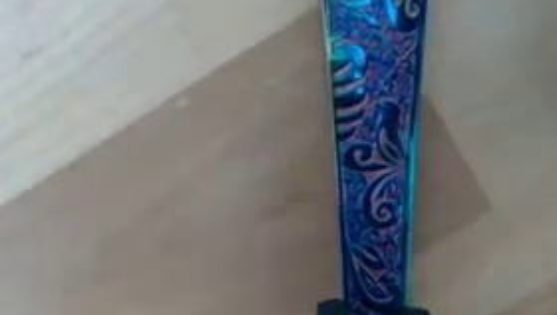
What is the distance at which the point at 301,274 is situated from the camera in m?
0.11

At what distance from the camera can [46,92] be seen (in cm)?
11.6

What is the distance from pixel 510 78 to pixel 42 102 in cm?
8.0

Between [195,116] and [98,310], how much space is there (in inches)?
1.52

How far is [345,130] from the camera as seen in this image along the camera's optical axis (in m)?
0.10

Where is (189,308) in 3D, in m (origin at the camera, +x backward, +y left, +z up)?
(-0.114, 0.016, -0.027)

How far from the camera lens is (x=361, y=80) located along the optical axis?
10.5 cm

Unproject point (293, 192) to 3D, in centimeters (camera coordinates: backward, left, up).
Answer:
(-11.2, -0.3, -0.6)

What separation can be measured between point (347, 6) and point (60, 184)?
57 mm

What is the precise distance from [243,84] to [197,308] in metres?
0.04

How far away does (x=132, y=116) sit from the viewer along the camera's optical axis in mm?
114

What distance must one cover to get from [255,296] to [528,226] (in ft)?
0.16

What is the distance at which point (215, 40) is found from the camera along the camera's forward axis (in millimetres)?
113

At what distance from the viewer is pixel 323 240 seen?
0.366 ft

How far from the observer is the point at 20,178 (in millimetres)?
116

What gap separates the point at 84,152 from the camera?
11.5 centimetres

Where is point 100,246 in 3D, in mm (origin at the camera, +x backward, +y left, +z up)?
(-115, 31, -16)

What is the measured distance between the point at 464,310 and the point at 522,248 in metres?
0.01
